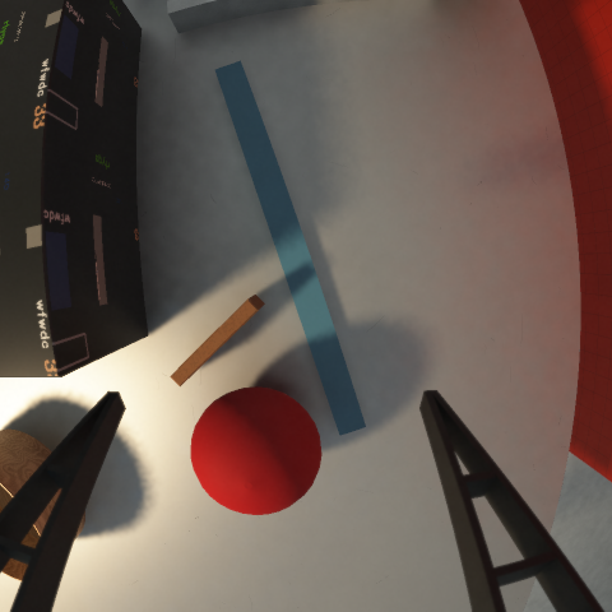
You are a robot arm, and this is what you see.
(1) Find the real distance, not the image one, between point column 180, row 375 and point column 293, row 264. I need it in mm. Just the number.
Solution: 83
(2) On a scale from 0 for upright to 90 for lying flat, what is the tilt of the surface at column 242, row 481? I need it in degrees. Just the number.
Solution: 83
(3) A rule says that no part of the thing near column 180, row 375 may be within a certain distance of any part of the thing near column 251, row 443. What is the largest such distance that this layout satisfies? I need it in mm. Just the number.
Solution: 17
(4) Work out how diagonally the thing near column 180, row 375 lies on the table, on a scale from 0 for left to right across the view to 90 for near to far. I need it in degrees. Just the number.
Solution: 44
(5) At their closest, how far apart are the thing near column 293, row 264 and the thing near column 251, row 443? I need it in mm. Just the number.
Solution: 17
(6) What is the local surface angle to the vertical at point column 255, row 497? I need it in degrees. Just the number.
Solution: 76
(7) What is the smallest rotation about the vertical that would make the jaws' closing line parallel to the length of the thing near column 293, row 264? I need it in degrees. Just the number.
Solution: 72
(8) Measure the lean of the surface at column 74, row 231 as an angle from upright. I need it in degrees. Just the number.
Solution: 0
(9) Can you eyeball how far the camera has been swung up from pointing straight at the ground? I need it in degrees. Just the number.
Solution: 6
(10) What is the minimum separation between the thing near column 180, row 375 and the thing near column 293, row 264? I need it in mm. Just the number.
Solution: 16
